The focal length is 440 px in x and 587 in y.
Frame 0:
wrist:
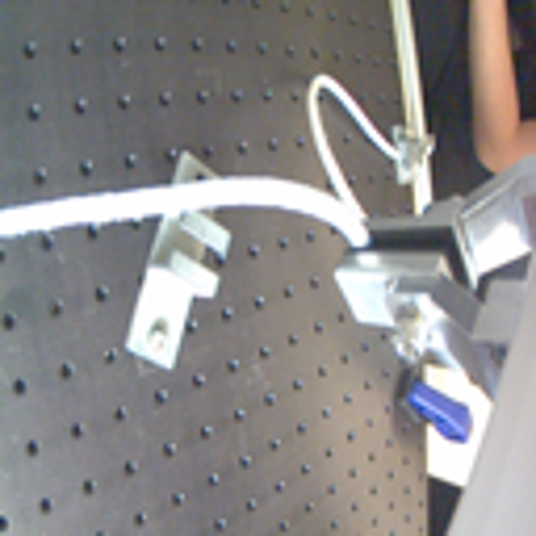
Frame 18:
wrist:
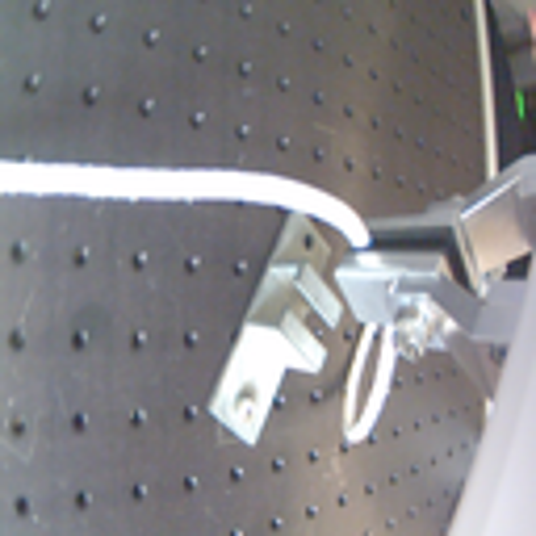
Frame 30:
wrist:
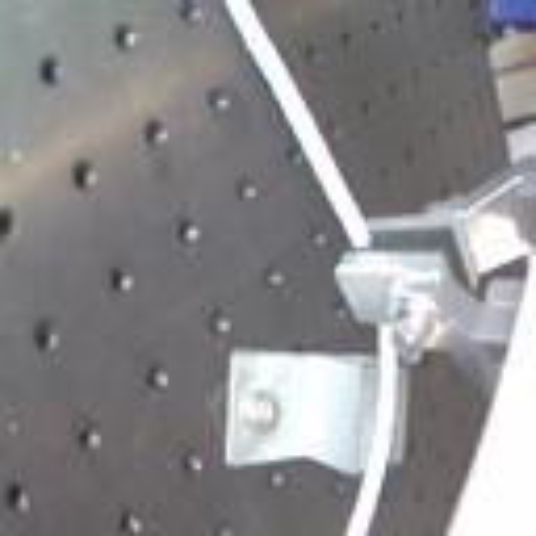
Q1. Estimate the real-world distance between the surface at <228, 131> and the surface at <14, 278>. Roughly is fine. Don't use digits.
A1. Eight centimetres.

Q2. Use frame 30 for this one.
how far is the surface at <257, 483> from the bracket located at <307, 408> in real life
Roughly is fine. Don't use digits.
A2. Three centimetres.

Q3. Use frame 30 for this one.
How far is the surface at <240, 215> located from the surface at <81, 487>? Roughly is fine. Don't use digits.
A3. Eight centimetres.

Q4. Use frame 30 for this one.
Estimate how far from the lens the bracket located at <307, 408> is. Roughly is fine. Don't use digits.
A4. Sixteen centimetres.

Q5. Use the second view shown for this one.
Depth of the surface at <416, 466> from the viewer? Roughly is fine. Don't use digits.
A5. Twenty-nine centimetres.

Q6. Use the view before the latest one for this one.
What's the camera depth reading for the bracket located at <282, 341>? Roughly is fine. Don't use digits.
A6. Nineteen centimetres.

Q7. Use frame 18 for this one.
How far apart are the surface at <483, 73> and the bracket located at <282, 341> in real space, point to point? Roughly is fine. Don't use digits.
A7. Thirty-two centimetres.

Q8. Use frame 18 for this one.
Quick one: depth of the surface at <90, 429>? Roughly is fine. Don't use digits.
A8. Sixteen centimetres.

